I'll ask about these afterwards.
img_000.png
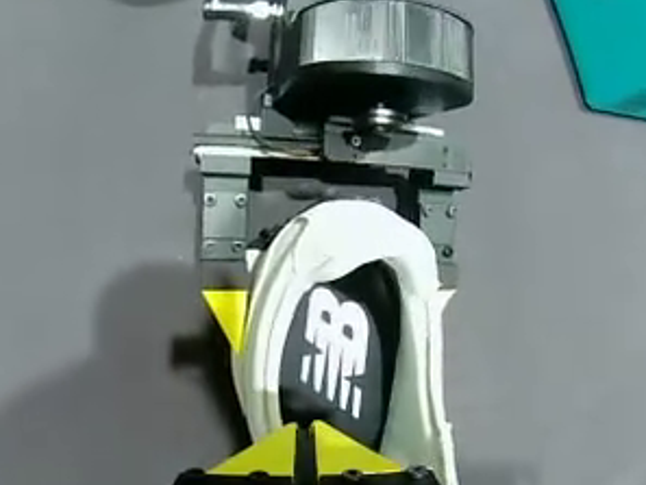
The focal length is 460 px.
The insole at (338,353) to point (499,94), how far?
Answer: 22.1 cm
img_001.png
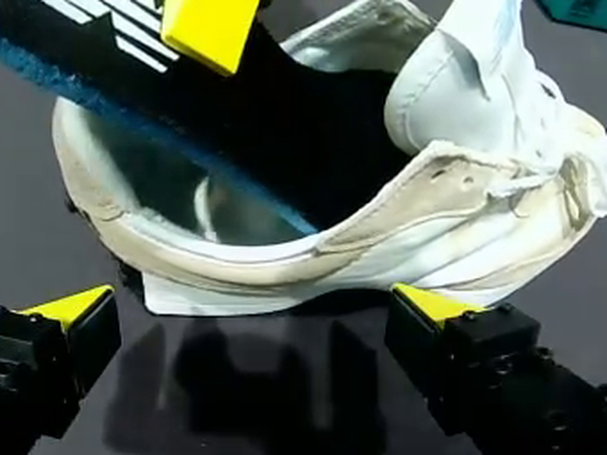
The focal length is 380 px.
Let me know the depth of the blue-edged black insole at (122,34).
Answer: 6.0 cm
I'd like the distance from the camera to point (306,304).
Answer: 19.2 cm
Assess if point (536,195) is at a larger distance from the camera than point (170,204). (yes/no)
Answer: yes
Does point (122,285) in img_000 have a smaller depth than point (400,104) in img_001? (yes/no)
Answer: no
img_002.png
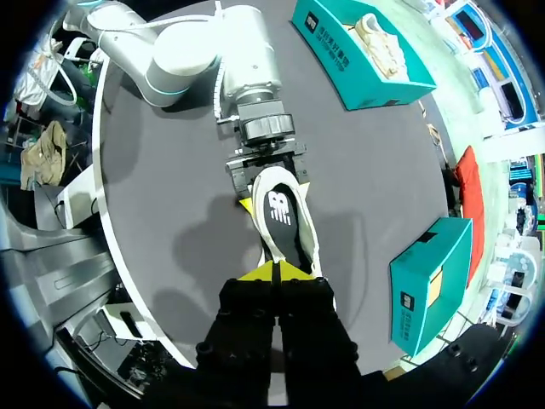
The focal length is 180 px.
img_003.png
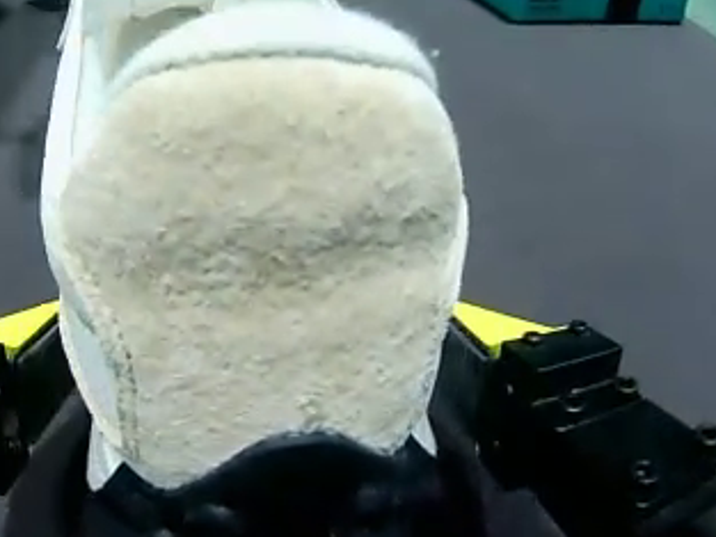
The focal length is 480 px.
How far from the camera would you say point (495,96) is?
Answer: 27.8 cm
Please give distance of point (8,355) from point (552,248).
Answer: 19.2 cm
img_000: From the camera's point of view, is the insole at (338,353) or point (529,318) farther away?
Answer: point (529,318)
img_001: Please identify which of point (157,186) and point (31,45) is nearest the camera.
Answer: point (31,45)
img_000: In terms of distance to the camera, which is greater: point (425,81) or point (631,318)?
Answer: point (631,318)
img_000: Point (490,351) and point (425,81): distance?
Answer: 19.6 cm
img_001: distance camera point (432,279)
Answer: 14.9 cm
